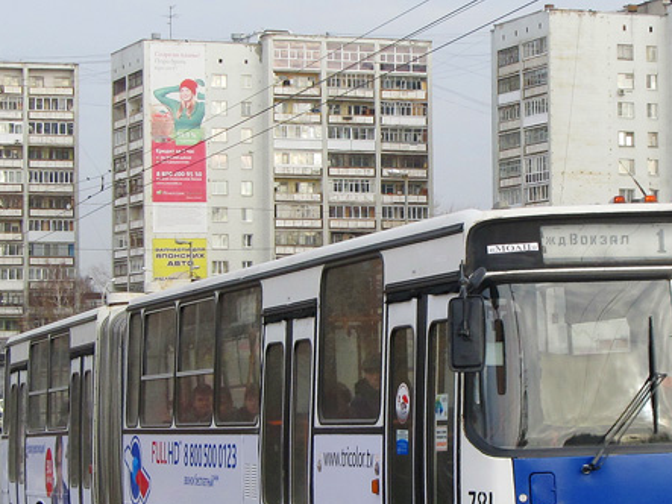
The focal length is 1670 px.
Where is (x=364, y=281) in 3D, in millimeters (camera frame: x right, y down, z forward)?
(172, 176, 9927)

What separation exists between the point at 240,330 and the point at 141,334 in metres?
2.74

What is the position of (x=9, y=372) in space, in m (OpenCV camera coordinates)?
(-3.98, 1.48, 20.75)

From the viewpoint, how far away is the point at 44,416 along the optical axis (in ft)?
60.7

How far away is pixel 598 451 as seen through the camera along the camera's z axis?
8.08 metres

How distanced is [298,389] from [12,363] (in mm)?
10302

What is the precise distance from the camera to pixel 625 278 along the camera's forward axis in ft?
27.7

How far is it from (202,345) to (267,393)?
170cm

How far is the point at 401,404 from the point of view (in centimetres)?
916

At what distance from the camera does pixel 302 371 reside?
10764mm

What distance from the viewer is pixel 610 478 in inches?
317

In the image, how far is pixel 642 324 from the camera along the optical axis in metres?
8.37

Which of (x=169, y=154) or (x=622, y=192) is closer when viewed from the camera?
(x=622, y=192)

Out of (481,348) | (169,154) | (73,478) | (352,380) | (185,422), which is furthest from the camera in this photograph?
(169,154)

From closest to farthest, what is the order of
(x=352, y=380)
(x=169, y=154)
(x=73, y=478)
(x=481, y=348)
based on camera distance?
(x=481, y=348) < (x=352, y=380) < (x=73, y=478) < (x=169, y=154)

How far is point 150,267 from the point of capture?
79.4 meters

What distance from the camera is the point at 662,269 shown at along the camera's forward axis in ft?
27.8

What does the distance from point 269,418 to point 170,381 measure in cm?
259

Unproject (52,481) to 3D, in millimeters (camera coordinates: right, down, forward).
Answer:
(-3009, 2448, 17965)

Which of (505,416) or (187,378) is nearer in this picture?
(505,416)

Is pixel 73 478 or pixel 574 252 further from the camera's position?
pixel 73 478

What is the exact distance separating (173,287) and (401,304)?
5020 millimetres

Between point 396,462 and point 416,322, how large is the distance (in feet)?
2.54
